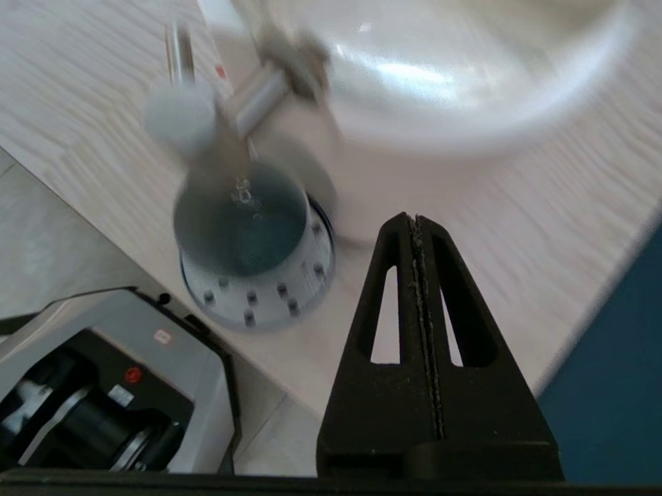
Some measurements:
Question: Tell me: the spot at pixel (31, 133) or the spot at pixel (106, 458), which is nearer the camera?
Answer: spot at pixel (31, 133)

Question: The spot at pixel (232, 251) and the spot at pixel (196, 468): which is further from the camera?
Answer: spot at pixel (196, 468)

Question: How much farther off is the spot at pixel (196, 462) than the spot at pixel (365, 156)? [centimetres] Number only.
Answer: 38.8

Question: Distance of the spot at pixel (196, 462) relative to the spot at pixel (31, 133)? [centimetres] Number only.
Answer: 62.1

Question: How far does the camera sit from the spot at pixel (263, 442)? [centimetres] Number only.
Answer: 106.1

